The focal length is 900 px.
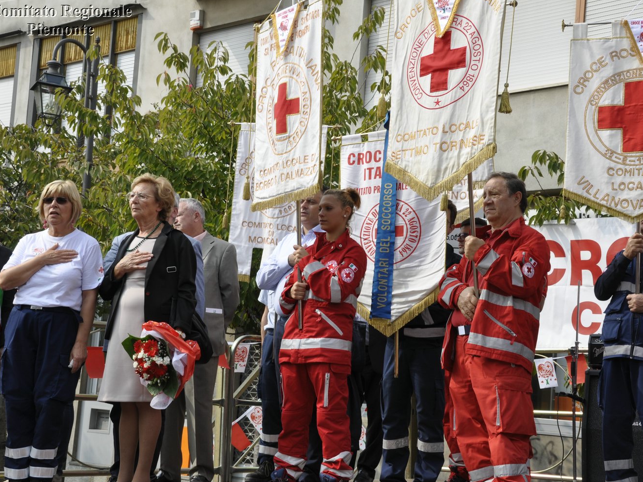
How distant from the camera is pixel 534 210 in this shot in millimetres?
11055

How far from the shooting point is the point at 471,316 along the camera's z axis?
591cm

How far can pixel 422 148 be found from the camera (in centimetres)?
650

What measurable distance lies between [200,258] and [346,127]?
16.7 ft

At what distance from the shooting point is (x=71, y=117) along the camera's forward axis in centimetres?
1293

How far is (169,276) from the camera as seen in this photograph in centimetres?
640

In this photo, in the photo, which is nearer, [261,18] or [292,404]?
[292,404]

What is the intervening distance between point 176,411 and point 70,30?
14856 millimetres

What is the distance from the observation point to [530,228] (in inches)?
229

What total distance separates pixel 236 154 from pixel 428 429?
6445 mm

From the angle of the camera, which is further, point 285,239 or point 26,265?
point 285,239

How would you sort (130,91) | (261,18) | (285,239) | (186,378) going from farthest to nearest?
(261,18) → (130,91) → (285,239) → (186,378)

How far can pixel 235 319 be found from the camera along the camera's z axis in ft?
38.1

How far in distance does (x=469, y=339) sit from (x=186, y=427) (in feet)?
16.5

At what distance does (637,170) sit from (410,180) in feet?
5.49

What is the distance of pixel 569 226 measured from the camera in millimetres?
10101

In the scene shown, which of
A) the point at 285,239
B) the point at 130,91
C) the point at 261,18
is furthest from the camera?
the point at 261,18

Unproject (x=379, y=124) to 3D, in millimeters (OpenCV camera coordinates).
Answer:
(629, -1266, 9841)

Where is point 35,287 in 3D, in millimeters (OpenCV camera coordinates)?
(-2070, 334, 6519)

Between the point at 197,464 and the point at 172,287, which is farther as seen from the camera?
the point at 197,464

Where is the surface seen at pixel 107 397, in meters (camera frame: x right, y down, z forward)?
(-1.47, 1.08, 6.19)

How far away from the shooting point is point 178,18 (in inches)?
724

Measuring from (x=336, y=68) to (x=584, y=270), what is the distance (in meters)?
4.58
